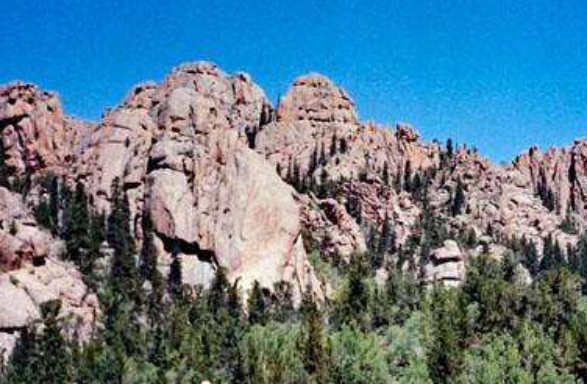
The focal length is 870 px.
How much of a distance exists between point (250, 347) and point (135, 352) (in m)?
12.4

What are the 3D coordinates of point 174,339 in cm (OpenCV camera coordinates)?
(-1000, 1265, 7548)

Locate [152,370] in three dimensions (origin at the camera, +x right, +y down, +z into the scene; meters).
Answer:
(-10.80, 13.95, 68.86)

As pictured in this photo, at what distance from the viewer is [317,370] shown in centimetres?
6383

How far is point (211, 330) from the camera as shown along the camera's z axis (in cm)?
8071

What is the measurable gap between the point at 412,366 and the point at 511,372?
787cm

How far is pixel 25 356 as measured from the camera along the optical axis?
77271 millimetres

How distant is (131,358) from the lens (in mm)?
73147

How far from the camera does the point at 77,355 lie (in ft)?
236

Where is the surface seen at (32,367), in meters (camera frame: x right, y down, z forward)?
(-20.05, 13.77, 70.34)

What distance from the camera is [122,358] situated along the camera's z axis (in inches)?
2750

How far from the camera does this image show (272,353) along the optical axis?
70.7 metres

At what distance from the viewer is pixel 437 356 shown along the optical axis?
66.8 metres

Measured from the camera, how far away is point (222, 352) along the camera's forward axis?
73907mm
